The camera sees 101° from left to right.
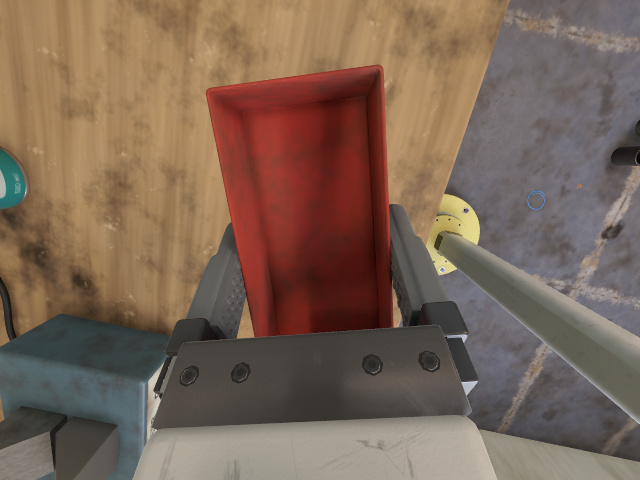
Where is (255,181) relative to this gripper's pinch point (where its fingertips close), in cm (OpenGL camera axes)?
(-3.0, 2.2, -0.4)

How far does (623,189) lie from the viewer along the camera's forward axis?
108.1 centimetres

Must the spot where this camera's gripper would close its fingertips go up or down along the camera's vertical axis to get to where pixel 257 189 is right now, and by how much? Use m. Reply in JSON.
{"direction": "up", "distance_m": 0.018}

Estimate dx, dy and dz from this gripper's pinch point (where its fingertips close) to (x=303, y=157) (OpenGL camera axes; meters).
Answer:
(-0.006, 0.033, 0.001)

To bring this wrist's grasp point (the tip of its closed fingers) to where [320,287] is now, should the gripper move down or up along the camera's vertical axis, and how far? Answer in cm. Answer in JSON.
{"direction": "down", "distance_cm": 3.4}

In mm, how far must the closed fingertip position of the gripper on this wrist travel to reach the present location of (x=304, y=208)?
12

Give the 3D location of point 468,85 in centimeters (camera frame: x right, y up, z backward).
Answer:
(13.1, 13.7, -23.5)

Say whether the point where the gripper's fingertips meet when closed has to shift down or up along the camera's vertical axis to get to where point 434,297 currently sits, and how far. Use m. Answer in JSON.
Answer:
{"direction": "down", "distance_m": 0.025}

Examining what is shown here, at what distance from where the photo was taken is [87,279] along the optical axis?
30.8 cm

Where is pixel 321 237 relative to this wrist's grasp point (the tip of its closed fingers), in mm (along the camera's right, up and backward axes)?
(3, -6, -10)

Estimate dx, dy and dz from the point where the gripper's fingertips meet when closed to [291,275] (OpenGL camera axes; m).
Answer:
(-0.014, -0.027, -0.017)

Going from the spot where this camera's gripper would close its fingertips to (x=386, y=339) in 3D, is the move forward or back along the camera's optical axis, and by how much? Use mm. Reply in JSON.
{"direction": "back", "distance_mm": 64}

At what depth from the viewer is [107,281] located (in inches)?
12.09

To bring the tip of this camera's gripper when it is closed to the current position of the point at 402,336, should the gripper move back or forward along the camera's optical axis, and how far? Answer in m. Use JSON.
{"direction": "back", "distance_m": 0.064}

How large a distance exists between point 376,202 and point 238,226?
0.061 metres

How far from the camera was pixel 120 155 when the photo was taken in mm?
266

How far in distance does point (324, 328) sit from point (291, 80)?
124 mm

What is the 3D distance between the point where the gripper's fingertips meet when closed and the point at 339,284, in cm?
3.8

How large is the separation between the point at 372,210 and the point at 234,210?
0.067 meters

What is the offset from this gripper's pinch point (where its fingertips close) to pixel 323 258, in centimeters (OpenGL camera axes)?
(0.4, -1.7, -1.3)
